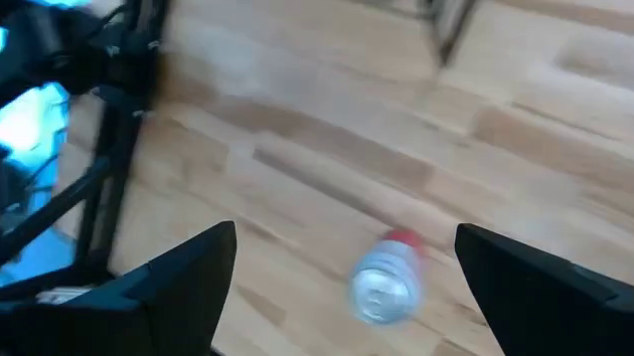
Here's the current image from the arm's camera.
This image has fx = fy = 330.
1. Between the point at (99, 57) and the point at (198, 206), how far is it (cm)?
About 25 cm
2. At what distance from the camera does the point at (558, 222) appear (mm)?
About 327 mm
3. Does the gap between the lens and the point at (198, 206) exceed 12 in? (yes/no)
Yes
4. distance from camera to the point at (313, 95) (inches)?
About 17 in
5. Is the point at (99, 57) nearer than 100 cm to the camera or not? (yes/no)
Yes
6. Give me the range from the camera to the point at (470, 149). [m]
About 0.35 m
